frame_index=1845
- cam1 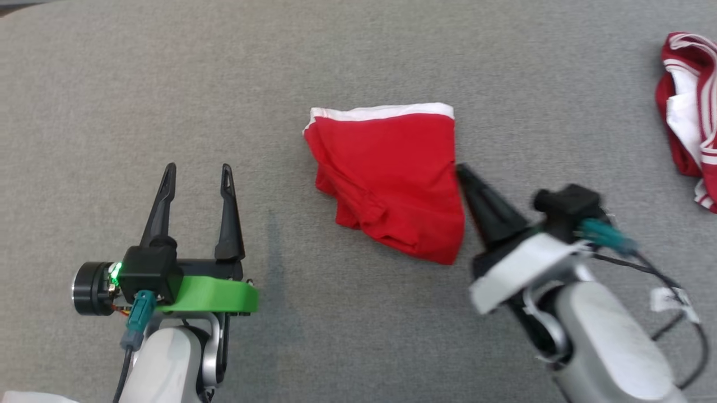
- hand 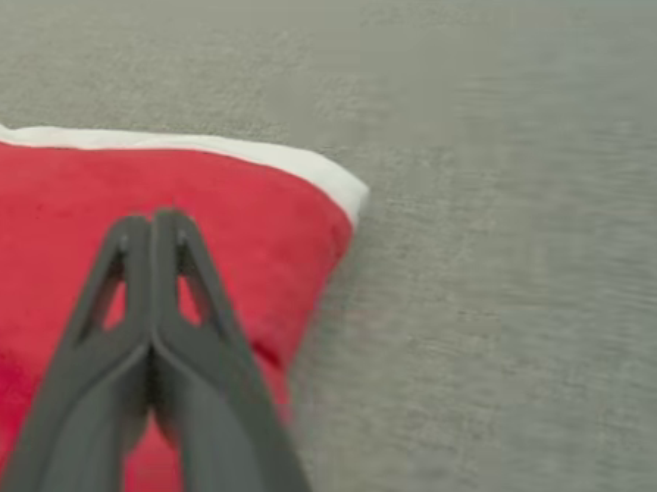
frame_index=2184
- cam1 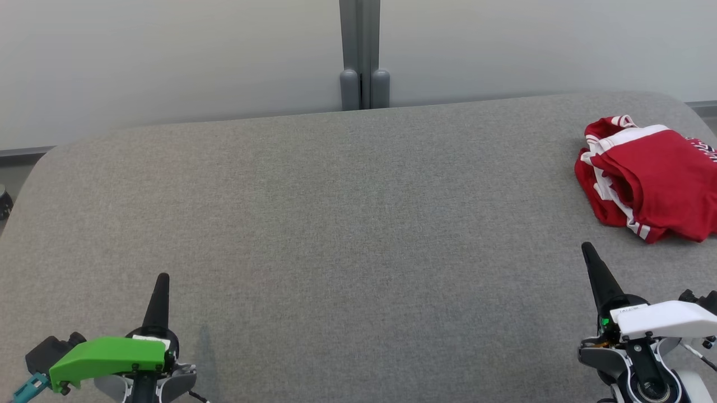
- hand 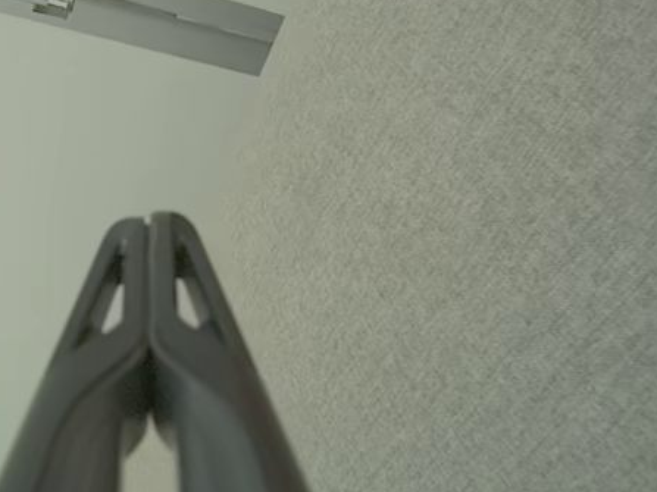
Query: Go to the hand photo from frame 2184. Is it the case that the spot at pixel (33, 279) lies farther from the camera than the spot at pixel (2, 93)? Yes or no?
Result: yes
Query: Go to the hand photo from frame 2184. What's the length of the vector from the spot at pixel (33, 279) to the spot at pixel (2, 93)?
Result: about 27.7 cm
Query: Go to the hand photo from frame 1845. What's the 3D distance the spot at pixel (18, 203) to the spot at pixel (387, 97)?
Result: about 15.2 cm
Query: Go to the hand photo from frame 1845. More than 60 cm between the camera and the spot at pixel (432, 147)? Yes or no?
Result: no
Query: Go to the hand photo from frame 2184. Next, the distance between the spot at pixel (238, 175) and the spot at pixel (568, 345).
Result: about 26.1 cm
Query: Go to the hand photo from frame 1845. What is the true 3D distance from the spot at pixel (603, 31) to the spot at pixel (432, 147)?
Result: about 10.0 cm
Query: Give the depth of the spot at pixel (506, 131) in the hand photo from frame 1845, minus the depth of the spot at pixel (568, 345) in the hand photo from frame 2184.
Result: 6.1 cm
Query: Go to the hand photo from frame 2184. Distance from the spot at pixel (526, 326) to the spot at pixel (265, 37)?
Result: about 60.0 cm
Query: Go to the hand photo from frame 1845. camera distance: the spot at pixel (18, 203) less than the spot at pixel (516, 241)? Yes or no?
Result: yes
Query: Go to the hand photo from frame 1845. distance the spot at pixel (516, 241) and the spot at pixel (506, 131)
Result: about 5.3 cm
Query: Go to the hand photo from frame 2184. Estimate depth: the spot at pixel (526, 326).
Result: about 21.9 cm
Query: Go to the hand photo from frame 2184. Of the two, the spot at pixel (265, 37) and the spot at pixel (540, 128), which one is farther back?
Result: the spot at pixel (265, 37)
